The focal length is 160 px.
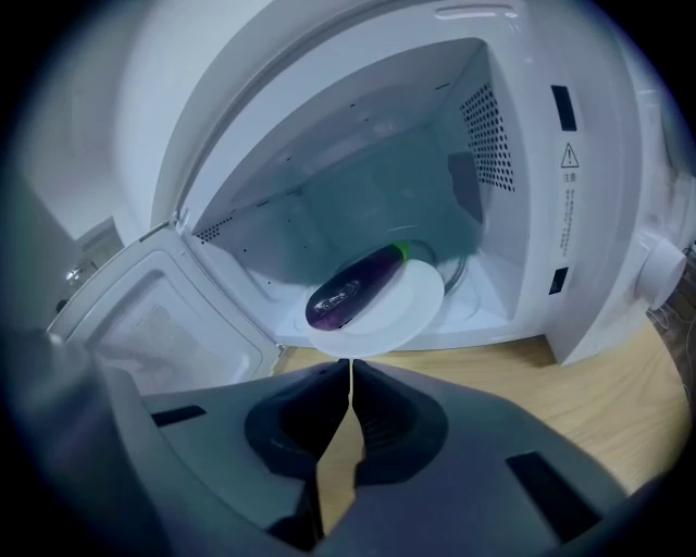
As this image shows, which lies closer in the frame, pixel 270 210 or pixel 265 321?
pixel 265 321

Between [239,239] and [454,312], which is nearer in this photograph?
[454,312]

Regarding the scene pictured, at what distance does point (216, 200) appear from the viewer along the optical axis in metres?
0.115

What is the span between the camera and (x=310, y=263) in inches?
13.56

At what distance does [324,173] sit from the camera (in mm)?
284

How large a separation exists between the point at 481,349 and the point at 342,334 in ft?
0.476

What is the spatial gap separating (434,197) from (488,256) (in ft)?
0.574

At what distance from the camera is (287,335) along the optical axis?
0.219m

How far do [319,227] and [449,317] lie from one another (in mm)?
323

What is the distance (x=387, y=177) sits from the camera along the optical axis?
26.3cm

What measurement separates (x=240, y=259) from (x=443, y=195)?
0.345m

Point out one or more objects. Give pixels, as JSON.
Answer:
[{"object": "white plate", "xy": [411, 316]}, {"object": "open microwave", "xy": [566, 206]}]

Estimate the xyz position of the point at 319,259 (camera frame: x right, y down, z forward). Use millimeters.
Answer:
(-69, -40, 366)

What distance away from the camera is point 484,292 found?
133mm

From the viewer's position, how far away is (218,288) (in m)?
0.176

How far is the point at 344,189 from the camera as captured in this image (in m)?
0.301

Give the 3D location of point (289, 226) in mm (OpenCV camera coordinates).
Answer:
(-122, -102, 313)
